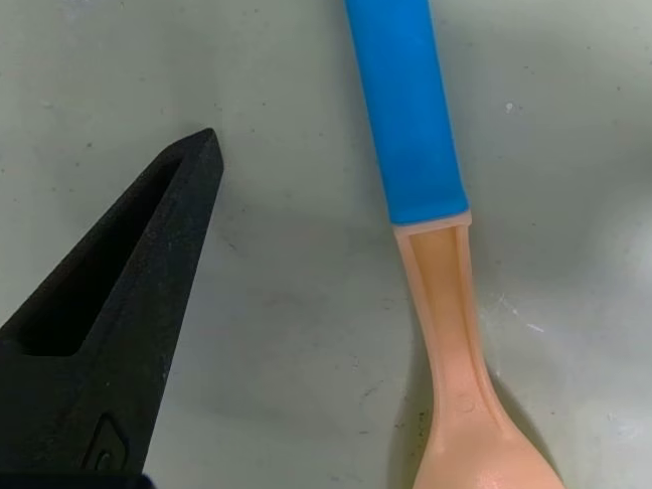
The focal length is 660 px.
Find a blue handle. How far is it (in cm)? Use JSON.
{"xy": [410, 108], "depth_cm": 9.9}
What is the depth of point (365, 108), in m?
0.108
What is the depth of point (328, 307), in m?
0.118
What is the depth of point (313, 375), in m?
0.121
